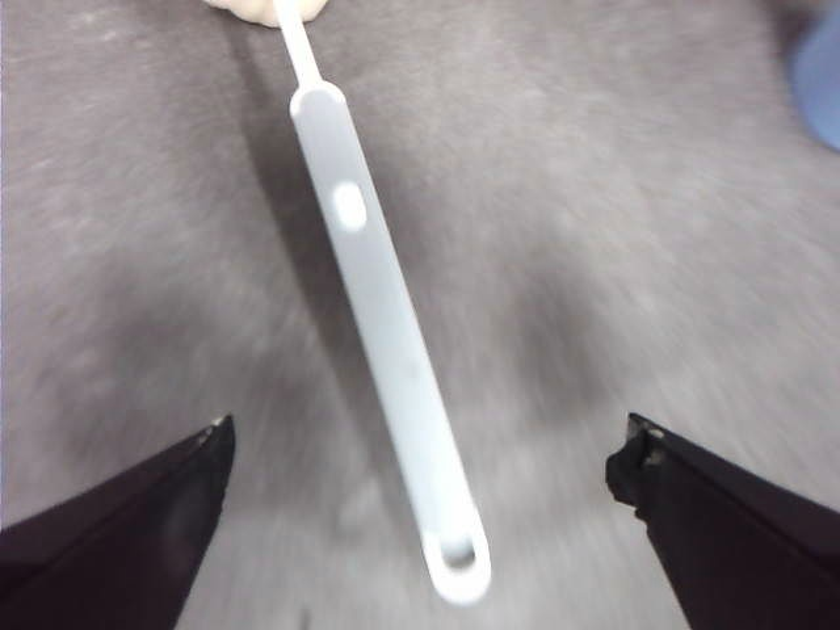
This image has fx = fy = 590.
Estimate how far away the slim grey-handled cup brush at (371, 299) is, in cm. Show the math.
Actual span ≈ 2.0 cm
Edges: (351, 306), (408, 288)
Apparent span = sqrt((408 - 351)^2 + (306 - 288)^2) = 60 px
Depth = focal length * actual span / apparent span = 590 * 2.0 / 60 = 19.7 cm
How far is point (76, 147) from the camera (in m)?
0.21
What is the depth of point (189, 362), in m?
0.20
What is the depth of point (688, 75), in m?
0.24
